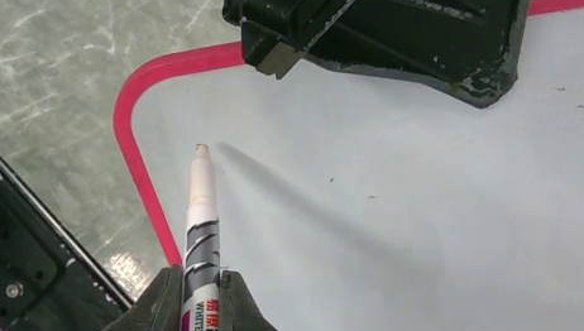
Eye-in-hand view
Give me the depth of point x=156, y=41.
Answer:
approx. 40.3 centimetres
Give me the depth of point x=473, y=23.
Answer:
approx. 15.6 centimetres
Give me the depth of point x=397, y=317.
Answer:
approx. 28.6 centimetres
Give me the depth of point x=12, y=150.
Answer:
approx. 39.8 centimetres
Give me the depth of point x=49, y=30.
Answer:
approx. 40.8 centimetres
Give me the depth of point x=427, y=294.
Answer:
approx. 27.5 centimetres
